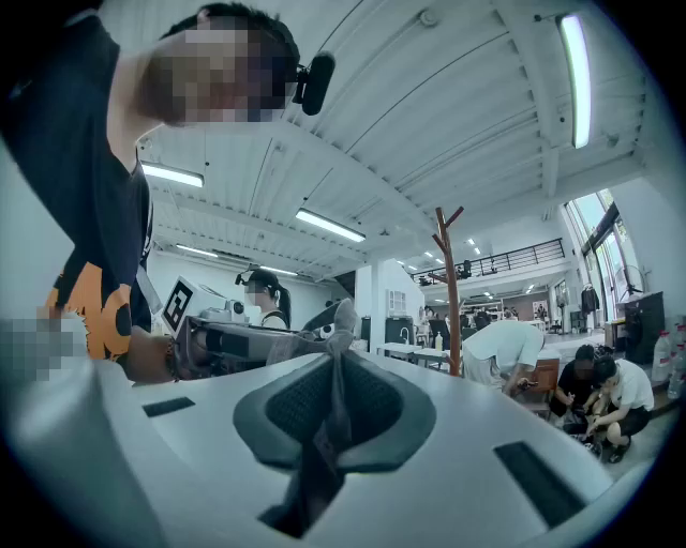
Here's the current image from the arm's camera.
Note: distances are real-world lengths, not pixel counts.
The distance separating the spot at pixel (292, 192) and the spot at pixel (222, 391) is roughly 2.47 m.
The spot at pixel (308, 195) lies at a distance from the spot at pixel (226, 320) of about 2.32 m.
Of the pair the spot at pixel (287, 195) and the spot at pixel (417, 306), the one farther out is the spot at pixel (417, 306).
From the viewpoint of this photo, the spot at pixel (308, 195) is 2.18 m away.
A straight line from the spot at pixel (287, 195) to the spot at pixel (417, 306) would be 4.66 m long.
